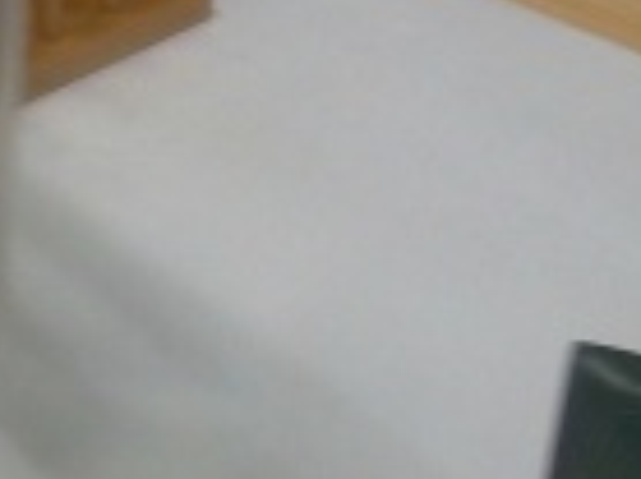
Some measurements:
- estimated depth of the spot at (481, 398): 28.6 centimetres
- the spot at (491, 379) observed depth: 29.1 centimetres
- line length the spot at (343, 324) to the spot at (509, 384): 4.8 centimetres
